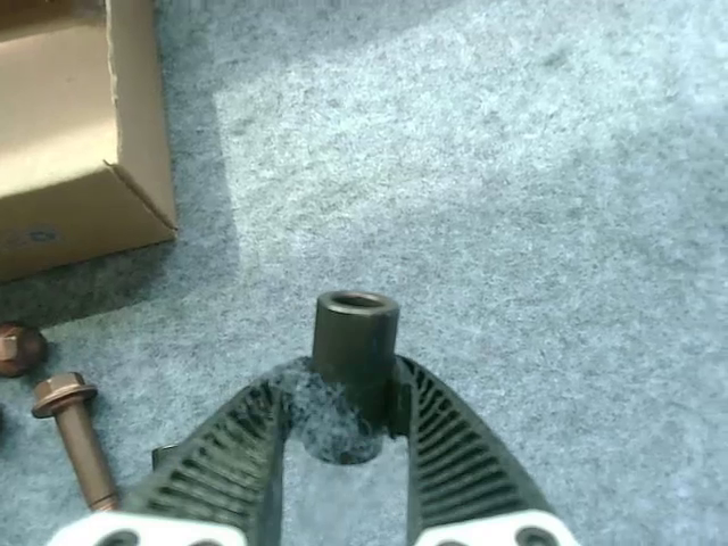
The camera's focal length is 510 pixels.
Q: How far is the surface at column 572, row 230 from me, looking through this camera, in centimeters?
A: 20.3
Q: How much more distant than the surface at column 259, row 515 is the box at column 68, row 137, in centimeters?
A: 14.7
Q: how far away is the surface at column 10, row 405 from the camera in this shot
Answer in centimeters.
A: 18.8
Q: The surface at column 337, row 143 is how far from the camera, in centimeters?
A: 22.2
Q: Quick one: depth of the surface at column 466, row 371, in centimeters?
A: 18.6
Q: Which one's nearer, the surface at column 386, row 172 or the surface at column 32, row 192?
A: surface at column 32, row 192
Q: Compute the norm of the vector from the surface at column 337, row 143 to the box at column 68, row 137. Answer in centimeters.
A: 11.9
